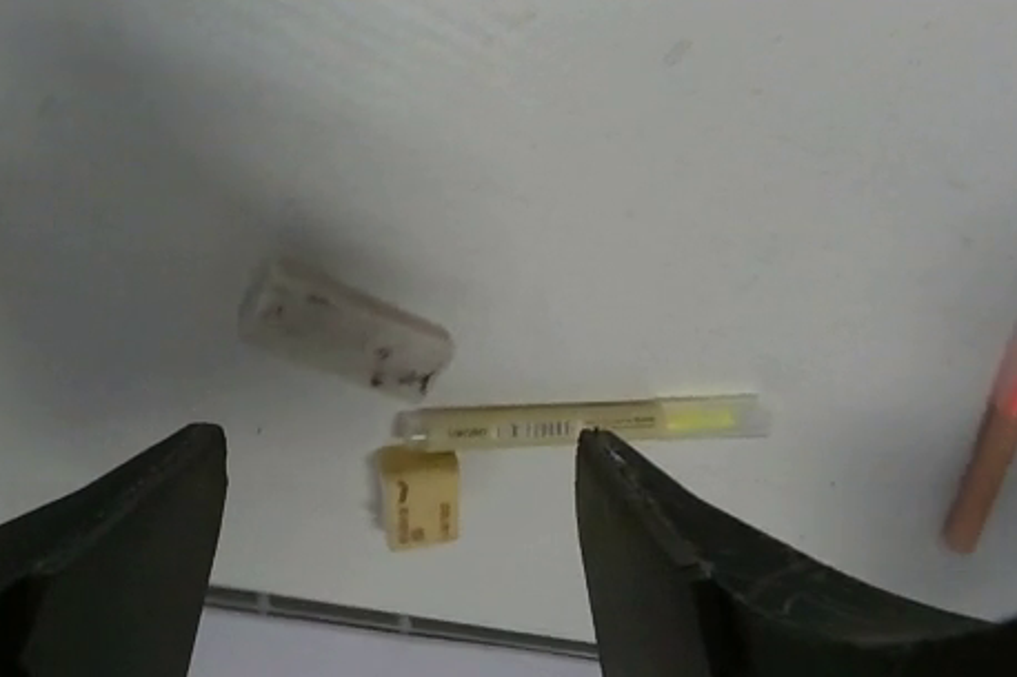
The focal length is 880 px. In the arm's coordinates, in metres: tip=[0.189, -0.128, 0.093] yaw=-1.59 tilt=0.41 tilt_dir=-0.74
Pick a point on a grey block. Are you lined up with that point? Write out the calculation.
Grey block: at (345, 325)
Going straight down, the gripper lands at: (316, 239)
Error right in the picture ≈ 0.004 m
Error up in the picture ≈ -0.021 m
Picture right, in the arm's axes = (cos(yaw), sin(yaw)) = (cos(-1.59), sin(-1.59)) = (-0.019, -1.000)
Picture up, in the arm's axes = (-sin(yaw), cos(yaw)) = (1.000, -0.019)
Move = error right · picture right + error up · picture up = 0.004 · (-0.019, -1.000) + (-0.021) · (1.000, -0.019) = (-0.021, -0.004) m
New position = tip + move = (0.189, -0.128) + (-0.021, -0.004) = (0.168, -0.132) m
Length of the move = √((-0.021)² + (-0.004)²) = 0.021 m
Lined up (within 0.02 m)? 0.021 ≥ 0.02, so no
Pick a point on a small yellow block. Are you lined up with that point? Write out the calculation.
Small yellow block: at (420, 498)
Going straight down, the gripper lands at: (316, 239)
Error right in the picture ≈ 0.024 m
Error up in the picture ≈ -0.084 m
Picture right, in the arm's axes = (cos(yaw), sin(yaw)) = (cos(-1.59), sin(-1.59)) = (-0.019, -1.000)
Picture up, in the arm's axes = (-sin(yaw), cos(yaw)) = (1.000, -0.019)
Move = error right · picture right + error up · picture up = 0.024 · (-0.019, -1.000) + (-0.084) · (1.000, -0.019) = (-0.084, -0.022) m
New position = tip + move = (0.189, -0.128) + (-0.084, -0.022) = (0.105, -0.150) m
Length of the move = √((-0.084)² + (-0.022)²) = 0.087 m
Lined up (within 0.02 m)? 0.087 ≥ 0.02, so no
